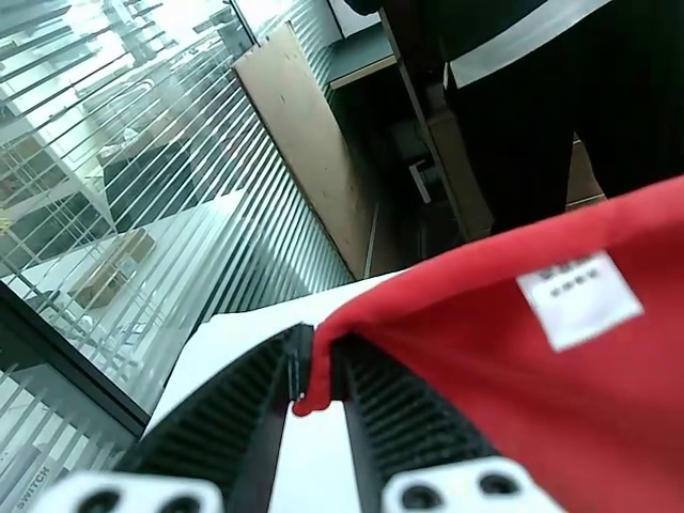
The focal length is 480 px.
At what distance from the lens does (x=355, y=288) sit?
65.3 centimetres

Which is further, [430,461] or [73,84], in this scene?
[73,84]

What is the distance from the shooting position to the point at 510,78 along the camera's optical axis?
796 millimetres

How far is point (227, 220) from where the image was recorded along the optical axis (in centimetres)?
98.8

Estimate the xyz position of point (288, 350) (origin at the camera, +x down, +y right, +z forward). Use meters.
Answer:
(0.024, -0.014, 0.121)

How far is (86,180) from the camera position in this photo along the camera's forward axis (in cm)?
72.6

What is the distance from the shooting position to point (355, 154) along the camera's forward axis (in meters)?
1.694

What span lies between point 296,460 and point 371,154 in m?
1.500

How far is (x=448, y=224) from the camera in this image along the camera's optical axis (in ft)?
6.090

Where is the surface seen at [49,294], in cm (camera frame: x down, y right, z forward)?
(5.1, -37.5, 62.2)

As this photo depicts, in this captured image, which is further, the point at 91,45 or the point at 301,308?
the point at 91,45

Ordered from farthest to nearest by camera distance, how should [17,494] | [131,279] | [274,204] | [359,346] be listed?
[274,204] > [131,279] > [17,494] > [359,346]

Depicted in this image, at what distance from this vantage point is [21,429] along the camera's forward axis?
57.0 cm

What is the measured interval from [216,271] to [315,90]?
84.0 centimetres

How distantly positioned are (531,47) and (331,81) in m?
0.979

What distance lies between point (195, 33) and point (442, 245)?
3.542 ft

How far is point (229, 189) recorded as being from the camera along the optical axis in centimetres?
102.9

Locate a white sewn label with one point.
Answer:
(576, 299)
